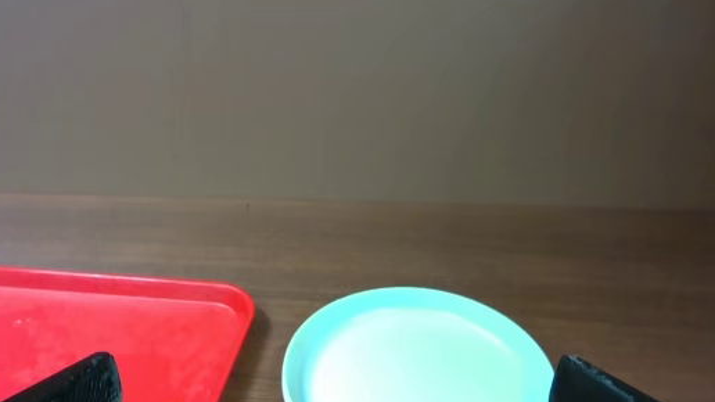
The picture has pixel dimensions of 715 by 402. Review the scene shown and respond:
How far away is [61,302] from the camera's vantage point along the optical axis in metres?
0.400

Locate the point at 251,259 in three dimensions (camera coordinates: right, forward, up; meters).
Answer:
(-0.116, 0.483, -0.064)

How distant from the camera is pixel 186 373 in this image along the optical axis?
1.079 ft

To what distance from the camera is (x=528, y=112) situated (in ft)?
1.867

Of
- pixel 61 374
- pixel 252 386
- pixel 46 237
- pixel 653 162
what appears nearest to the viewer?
pixel 61 374

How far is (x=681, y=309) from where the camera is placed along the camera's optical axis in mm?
424

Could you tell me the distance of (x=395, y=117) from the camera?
22.66 inches

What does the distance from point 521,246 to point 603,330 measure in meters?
0.146

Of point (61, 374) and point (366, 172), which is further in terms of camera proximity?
point (366, 172)

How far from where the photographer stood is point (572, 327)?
39.6cm

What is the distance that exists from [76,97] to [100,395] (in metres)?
0.613

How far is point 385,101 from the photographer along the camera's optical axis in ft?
1.862

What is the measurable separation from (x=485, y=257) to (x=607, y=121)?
0.243m

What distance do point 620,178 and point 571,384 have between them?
596mm

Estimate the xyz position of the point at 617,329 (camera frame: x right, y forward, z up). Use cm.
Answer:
(22.5, 39.6, -11.1)

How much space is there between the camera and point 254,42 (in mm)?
543

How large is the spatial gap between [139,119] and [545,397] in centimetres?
55.8

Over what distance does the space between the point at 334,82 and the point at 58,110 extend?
0.375 metres

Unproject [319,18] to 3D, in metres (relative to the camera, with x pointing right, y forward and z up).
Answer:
(-0.045, 0.530, 0.214)

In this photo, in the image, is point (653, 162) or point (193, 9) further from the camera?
point (653, 162)

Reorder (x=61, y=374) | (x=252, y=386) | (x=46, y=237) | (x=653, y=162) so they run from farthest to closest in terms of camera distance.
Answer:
(x=653, y=162) > (x=46, y=237) > (x=252, y=386) > (x=61, y=374)

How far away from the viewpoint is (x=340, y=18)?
52.9 centimetres

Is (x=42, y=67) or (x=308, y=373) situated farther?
(x=42, y=67)
